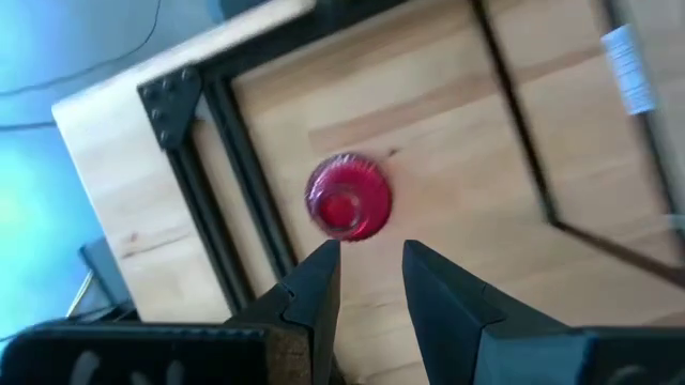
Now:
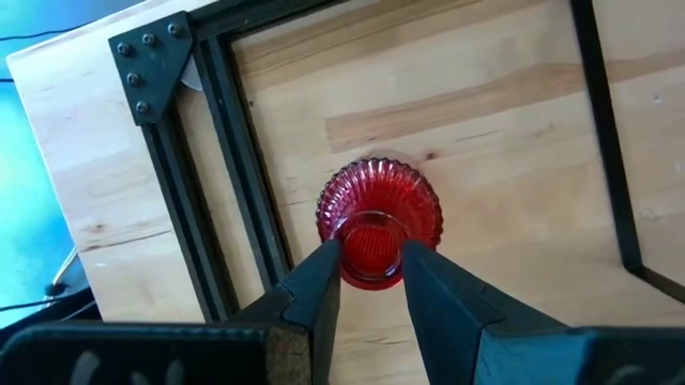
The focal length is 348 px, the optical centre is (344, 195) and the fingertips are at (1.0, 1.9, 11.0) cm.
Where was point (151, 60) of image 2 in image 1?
[170, 100]
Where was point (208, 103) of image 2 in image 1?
[217, 128]
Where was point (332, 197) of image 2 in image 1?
[313, 185]
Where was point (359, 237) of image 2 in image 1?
[332, 207]
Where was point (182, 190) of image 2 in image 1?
[202, 198]
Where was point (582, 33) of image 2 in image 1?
[494, 49]
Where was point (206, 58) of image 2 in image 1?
[213, 95]
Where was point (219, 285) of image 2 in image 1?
[237, 275]
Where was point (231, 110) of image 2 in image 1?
[235, 133]
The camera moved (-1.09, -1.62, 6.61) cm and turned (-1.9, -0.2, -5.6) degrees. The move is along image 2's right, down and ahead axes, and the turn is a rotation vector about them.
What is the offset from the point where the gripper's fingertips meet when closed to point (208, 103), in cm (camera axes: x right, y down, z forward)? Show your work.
Same point in image 1: (217, 128)
Lens distortion: small
Without the rotation = (217, 128) rotated by (1.9, 0.2, 5.6) degrees = (225, 104)
Shift in x = 225 − 208 = 17 px
Pixels from centre = 225 − 344 = -119 px
Depth = (focal length × move right − pixels from centre × move ahead) ÷ shift = (348 × (-1.09) − (-119) × 6.61) ÷ 17 = (-379.32 − (-786.59)) ÷ 17 = 407.27 ÷ 17 = 24.0 cm
Right of the camera = (x − centre x) × depth ÷ focal length = (208 − 344) × 24.0 ÷ 348 = -9.4 cm
Down from the camera = (y − centre y) × depth ÷ focal length = (103 − 195) × 24.0 ÷ 348 = -6.3 cm
Offset = (right, down, depth) − fingertips = (-9.4, -6.3, 24.0) − (1.0, 1.9, 11.0) = (-10.4, -8.2, 13.0) cm
Between the fingers? no
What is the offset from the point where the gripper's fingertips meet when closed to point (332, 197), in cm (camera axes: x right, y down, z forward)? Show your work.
Same point in image 1: (313, 185)
Lens distortion: small
Without the rotation = (313, 185) rotated by (1.9, 0.2, 5.6) degrees = (316, 171)
Shift in y = 171 − 197 = -26 px
Pixels from centre = 171 − 195 = -24 px
Depth = (focal length × move down − pixels from centre × move ahead) ÷ shift = (348 × (-1.62) − (-24) × 6.61) ÷ (-26) = (-563.76 − (-158.64)) ÷ (-26) = -405.12 ÷ (-26) = 15.6 cm
Right of the camera = (x − centre x) × depth ÷ focal length = (332 − 344) × 15.6 ÷ 348 = -0.5 cm
Down from the camera = (y − centre y) × depth ÷ focal length = (197 − 195) × 15.6 ÷ 348 = 0.1 cm
Offset = (right, down, depth) − fingertips = (-0.5, 0.1, 15.6) − (1.0, 1.9, 11.0) = (-1.5, -1.8, 4.6) cm
Between the fingers? no
